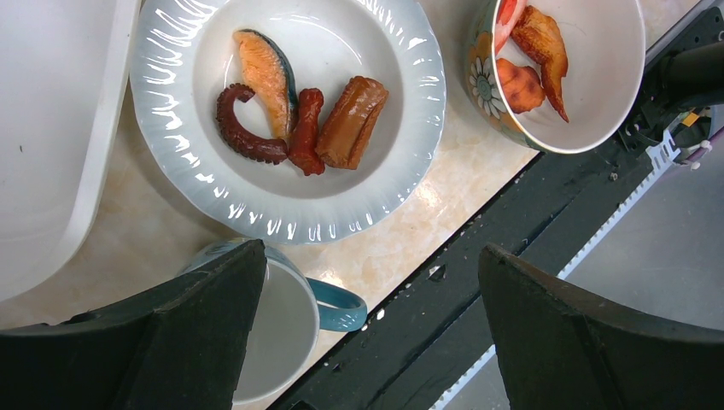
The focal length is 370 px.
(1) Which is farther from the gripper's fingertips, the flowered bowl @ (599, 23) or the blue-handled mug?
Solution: flowered bowl
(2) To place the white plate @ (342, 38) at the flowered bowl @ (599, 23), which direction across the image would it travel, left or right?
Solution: right
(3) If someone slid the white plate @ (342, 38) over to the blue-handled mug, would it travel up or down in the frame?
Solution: down
